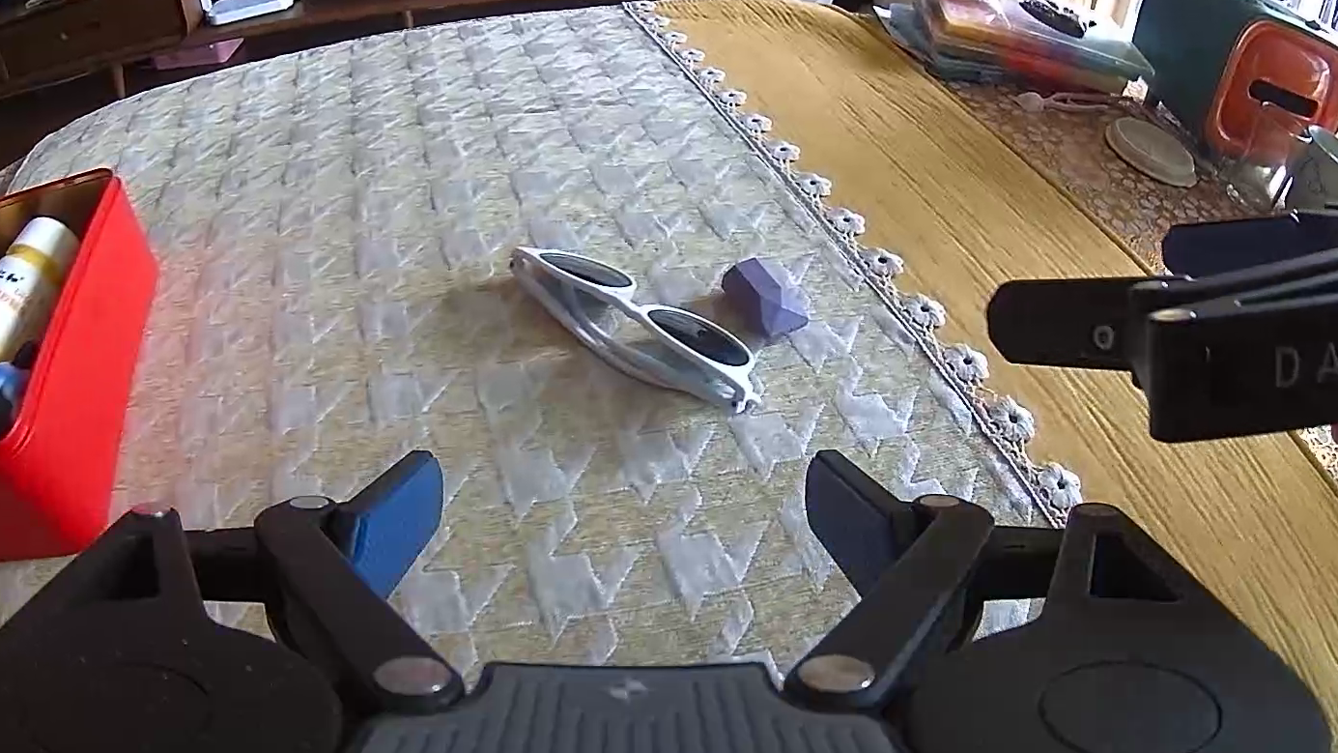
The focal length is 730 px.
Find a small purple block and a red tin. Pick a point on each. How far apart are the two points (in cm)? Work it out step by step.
Small purple block: at (766, 298), depth ~ 29.4 cm
Red tin: at (68, 379), depth ~ 21.1 cm
Difference in the image plane ~ 26.9 cm
Depth difference = 29.4 - 21.1 = 8.3 cm
Straight-line distance = sqrt(difference in the image plane**2 + depth difference**2) = sqrt(26.9**2 + 8.3**2) = 28.2 cm
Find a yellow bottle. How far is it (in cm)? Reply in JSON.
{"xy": [5, 298], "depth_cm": 23.7}
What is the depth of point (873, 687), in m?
0.054
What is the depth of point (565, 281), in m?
0.288
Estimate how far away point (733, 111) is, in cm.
44.0
